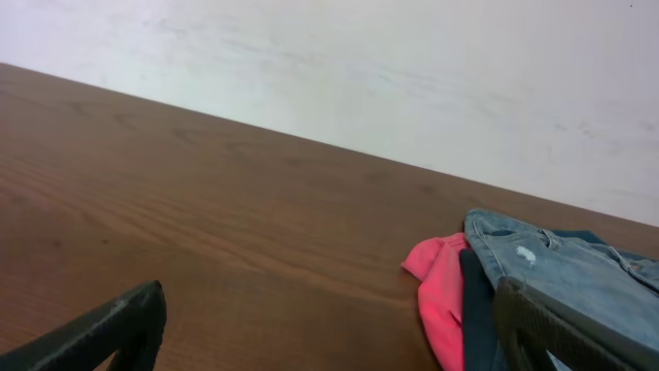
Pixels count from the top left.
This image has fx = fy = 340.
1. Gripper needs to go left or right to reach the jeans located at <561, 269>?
right
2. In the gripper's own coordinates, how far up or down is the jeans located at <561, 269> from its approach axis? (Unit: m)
down 0.148
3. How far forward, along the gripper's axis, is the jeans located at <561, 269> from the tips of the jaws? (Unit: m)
0.201
